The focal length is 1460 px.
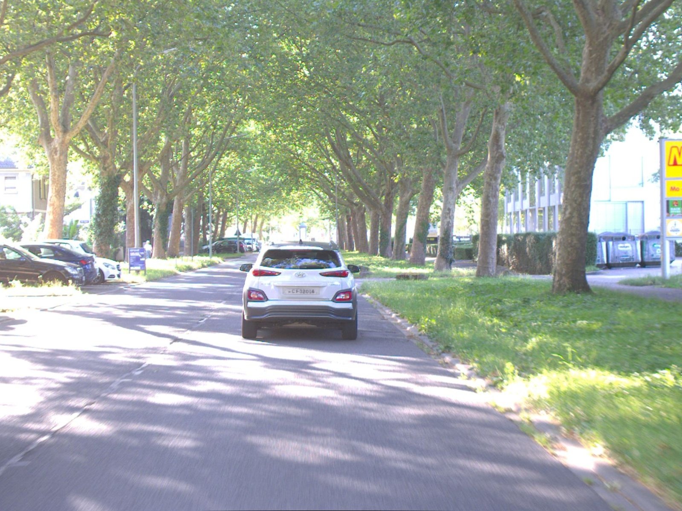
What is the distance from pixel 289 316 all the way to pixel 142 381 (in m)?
6.07

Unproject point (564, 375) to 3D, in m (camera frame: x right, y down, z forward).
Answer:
(2.35, 1.26, 15.41)

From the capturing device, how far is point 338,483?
29.9ft

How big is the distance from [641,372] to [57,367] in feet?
23.2

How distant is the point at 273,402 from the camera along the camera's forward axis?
45.6 feet

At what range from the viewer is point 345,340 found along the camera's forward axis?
75.2 ft

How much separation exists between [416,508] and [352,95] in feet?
231

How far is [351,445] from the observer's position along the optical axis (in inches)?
432

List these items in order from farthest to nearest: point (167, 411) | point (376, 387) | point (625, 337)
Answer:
point (625, 337) > point (376, 387) > point (167, 411)

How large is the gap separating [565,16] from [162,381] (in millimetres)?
26347

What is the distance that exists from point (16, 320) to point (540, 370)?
1382 centimetres

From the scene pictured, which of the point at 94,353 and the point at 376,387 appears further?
the point at 94,353

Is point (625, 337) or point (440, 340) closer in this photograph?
point (625, 337)

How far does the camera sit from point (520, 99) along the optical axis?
4898 cm

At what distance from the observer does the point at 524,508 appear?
27.9 feet

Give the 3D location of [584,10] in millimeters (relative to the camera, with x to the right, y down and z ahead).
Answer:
(6459, -6454, 38781)

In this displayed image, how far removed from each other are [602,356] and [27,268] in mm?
27846

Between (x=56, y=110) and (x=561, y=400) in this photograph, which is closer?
(x=561, y=400)

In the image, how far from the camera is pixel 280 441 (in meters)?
11.1

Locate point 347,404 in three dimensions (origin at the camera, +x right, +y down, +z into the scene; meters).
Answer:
(0.06, 1.40, 13.75)

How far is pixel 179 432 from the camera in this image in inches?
459

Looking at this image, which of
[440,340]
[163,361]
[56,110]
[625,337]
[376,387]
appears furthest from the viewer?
[56,110]

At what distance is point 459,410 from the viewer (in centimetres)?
1348
